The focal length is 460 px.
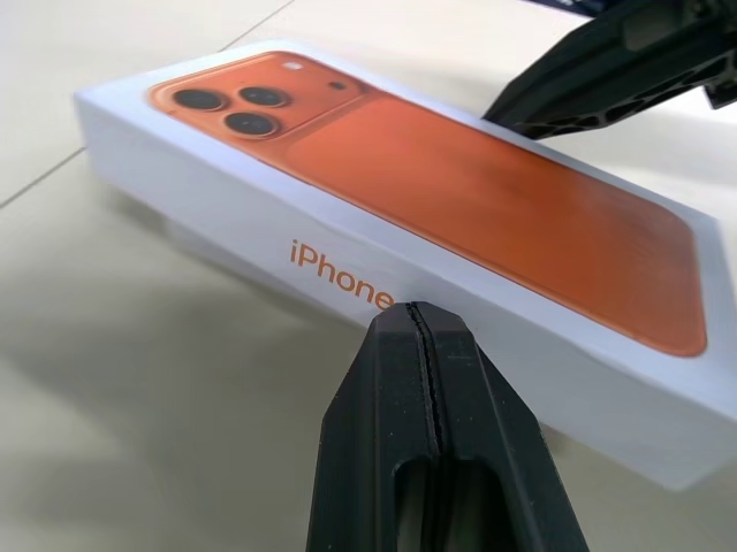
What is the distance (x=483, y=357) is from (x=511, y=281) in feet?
0.100

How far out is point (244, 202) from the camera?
10.5 cm

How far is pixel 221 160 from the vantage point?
0.343 feet

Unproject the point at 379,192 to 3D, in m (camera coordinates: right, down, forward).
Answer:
(0.003, -0.021, 0.110)

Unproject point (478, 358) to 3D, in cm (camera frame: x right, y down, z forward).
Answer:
(1.7, 1.2, 6.9)

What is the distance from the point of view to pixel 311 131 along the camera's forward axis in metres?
0.127

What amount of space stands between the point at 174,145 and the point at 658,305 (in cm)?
11.8

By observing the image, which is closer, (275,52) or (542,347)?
(542,347)

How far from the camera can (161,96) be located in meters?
0.123

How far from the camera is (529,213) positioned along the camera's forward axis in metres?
0.121

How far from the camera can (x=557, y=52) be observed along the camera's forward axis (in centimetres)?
15.8

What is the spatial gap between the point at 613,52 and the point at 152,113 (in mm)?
140

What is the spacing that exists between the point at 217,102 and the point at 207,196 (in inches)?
1.39

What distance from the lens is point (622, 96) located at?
147 mm

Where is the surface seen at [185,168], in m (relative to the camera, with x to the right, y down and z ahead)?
(-0.044, -0.026, 0.108)

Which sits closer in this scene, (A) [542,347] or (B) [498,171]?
(A) [542,347]

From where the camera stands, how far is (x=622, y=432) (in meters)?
0.095

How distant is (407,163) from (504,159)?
0.039 meters

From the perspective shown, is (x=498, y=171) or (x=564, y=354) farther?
(x=498, y=171)

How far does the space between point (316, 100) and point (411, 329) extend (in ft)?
0.316

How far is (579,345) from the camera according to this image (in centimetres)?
8.8
